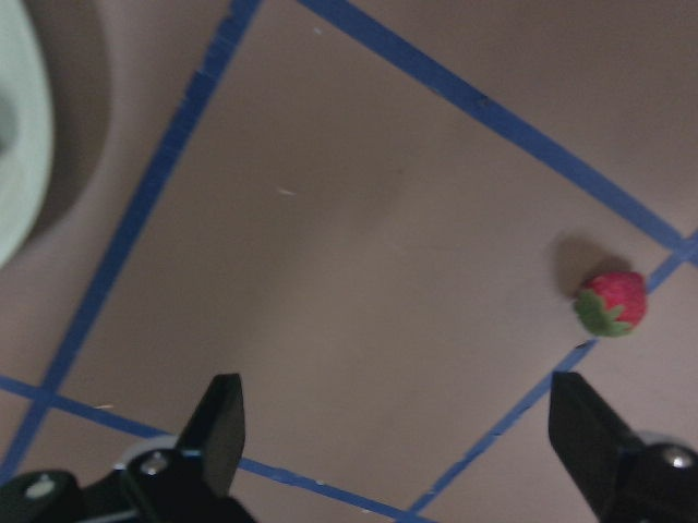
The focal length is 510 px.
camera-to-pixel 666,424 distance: 30.7 centimetres
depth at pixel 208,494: 8.4 centimetres
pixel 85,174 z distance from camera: 21.4 centimetres
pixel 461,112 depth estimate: 21.2 centimetres
